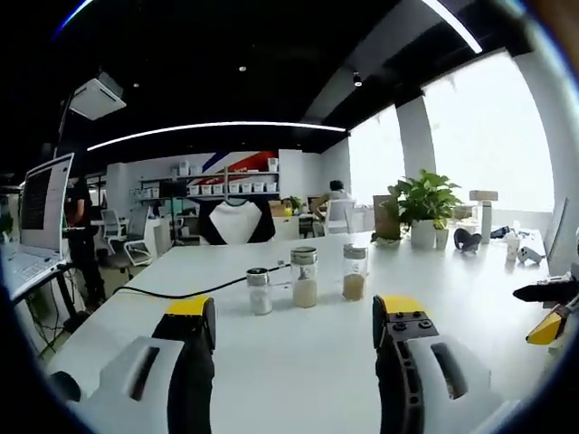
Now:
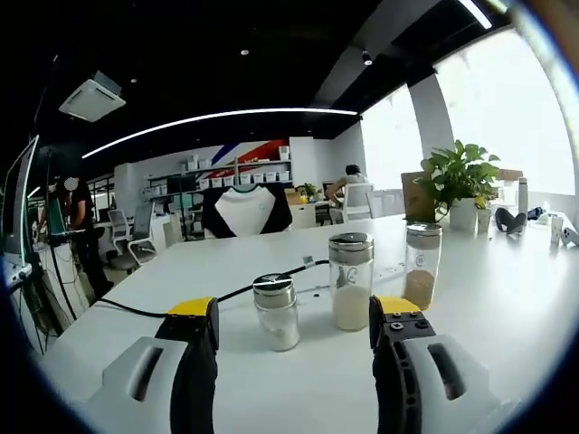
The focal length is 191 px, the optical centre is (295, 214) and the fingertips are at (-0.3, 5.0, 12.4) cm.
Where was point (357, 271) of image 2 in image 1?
[310, 270]
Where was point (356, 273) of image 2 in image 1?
[310, 272]
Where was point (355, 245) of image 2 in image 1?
[305, 254]
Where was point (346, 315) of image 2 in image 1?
[301, 296]
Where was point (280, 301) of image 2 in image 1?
[260, 284]
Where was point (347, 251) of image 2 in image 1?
[302, 258]
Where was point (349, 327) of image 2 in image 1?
[304, 306]
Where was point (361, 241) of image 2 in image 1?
[309, 252]
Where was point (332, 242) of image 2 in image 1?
[292, 252]
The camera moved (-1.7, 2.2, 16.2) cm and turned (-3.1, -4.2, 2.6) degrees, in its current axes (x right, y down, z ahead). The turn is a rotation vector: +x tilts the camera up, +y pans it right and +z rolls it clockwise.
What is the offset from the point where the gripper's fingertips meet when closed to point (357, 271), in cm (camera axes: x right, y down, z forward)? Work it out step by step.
In image 1: (310, 270)
Lens distortion: too large to triangulate
Depth ≈ 19.3 cm
Right of the camera ≈ 6.7 cm
Down from the camera ≈ 6.2 cm
From the fingertips = (right, down, depth) − fingertips = (6.7, 6.2, 19.3) − (-0.3, 5.0, 12.4) = (7.0, 1.2, 6.9) cm
Between the fingers? no
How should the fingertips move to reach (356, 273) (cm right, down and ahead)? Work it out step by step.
In image 1: (310, 272)
Lens distortion: too large to triangulate
Depth ≈ 19.4 cm
Right of the camera ≈ 6.7 cm
Down from the camera ≈ 6.4 cm
From the fingertips = (right, down, depth) − fingertips = (6.7, 6.4, 19.4) − (-0.3, 5.0, 12.4) = (7.0, 1.4, 7.0) cm
Between the fingers? no
